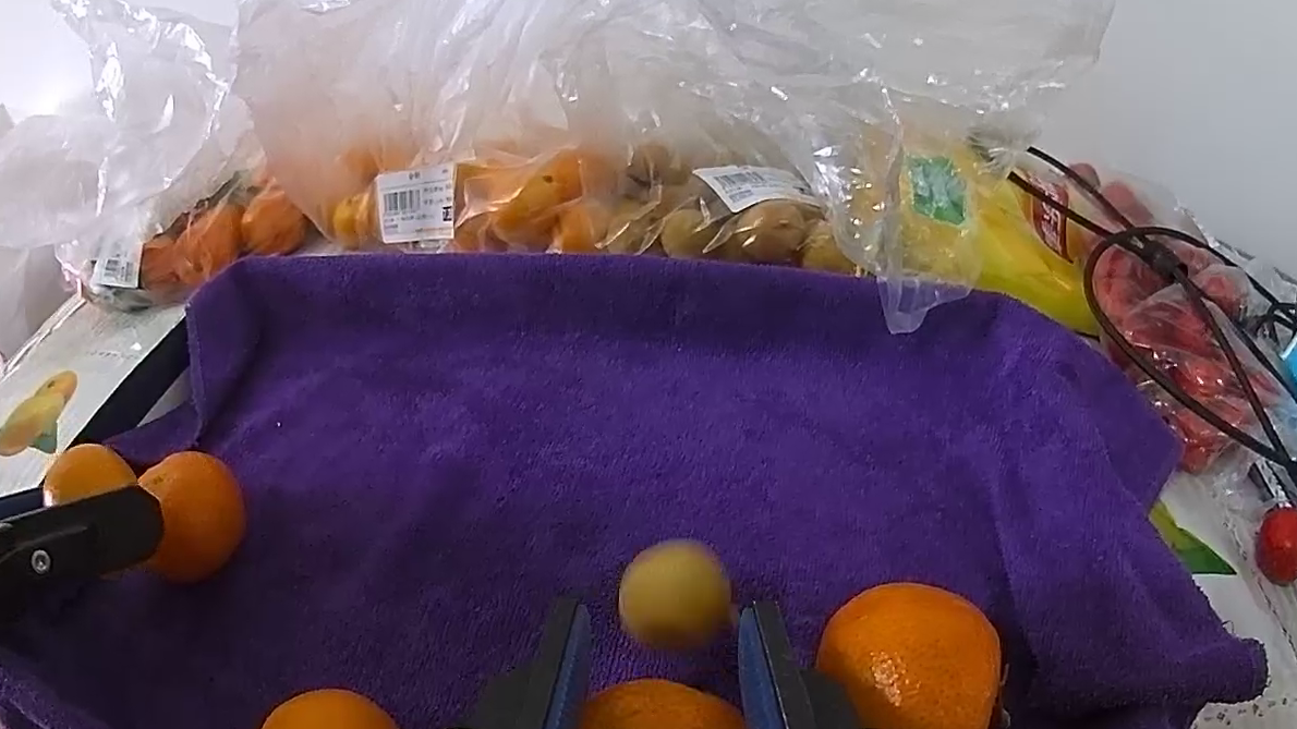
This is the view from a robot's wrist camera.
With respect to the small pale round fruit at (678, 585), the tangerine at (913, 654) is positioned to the right in the frame.
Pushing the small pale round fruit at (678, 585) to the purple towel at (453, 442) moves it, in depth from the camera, farther
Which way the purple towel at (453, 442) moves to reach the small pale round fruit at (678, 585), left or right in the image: right.
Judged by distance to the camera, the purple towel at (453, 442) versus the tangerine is farther.
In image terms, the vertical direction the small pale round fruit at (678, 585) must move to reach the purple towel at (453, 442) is up.
